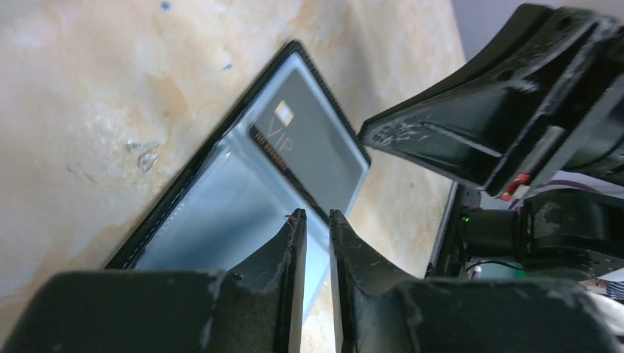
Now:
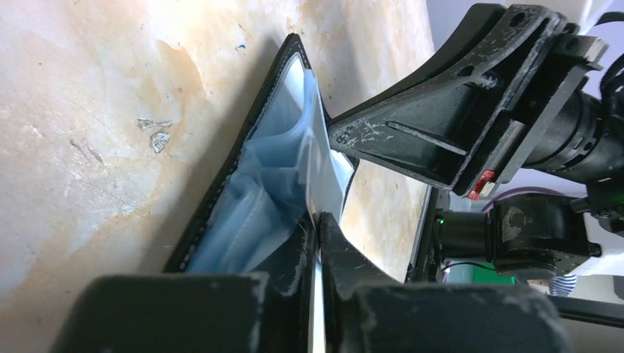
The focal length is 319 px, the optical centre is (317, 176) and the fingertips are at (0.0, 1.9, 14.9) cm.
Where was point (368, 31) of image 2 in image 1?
[373, 33]
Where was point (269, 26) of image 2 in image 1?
[257, 44]
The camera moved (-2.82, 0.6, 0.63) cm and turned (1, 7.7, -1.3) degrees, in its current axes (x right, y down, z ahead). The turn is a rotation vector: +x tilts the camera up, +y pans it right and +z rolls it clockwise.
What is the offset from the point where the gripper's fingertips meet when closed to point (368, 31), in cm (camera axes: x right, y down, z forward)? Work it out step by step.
Match in image 1: (373, 33)
Lens distortion: small
Without the rotation = (373, 33) rotated by (-1, -7.7, 1.3) degrees = (332, 42)
Disparity in x = 332 - 368 = -36 px
Pixels from centre = 332 - 317 = 15 px
Depth = (focal length · move right - pixels from centre · move ahead) / disparity = (319 · (-2.82) - 15 · 0.63) / (-36) = (-899.58 - 9.45) / (-36) = -909.03 / (-36) = 25.3 cm
Right of the camera = (x - centre x) · depth / focal length = (368 - 317) · 25.3 / 319 = 4.0 cm
Down from the camera = (y - centre y) · depth / focal length = (31 - 176) · 25.3 / 319 = -11.5 cm
From the fingertips = (right, down, depth) - fingertips = (4.0, -11.5, 25.3) - (0.0, 1.9, 14.9) = (4.0, -13.4, 10.4) cm
Between the fingers? no
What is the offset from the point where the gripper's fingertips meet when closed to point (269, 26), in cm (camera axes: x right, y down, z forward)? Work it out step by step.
Match in image 1: (257, 44)
Lens distortion: small
Without the rotation = (257, 44) rotated by (-1, -7.7, 1.3) degrees = (215, 44)
Disparity in x = 215 - 269 = -54 px
Pixels from centre = 215 - 317 = -102 px
Depth = (focal length · move right - pixels from centre · move ahead) / disparity = (319 · (-2.82) - (-102) · 0.63) / (-54) = (-899.58 - (-64.26)) / (-54) = -835.32 / (-54) = 15.5 cm
Right of the camera = (x - centre x) · depth / focal length = (269 - 317) · 15.5 / 319 = -2.3 cm
Down from the camera = (y - centre y) · depth / focal length = (26 - 176) · 15.5 / 319 = -7.3 cm
From the fingertips = (right, down, depth) - fingertips = (-2.3, -7.3, 15.5) - (0.0, 1.9, 14.9) = (-2.3, -9.2, 0.6) cm
Between the fingers? no
